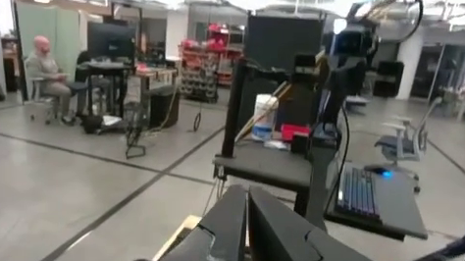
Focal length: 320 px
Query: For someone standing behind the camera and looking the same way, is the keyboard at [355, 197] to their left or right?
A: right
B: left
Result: A: right
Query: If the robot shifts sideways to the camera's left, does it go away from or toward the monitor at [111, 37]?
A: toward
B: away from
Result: A: toward
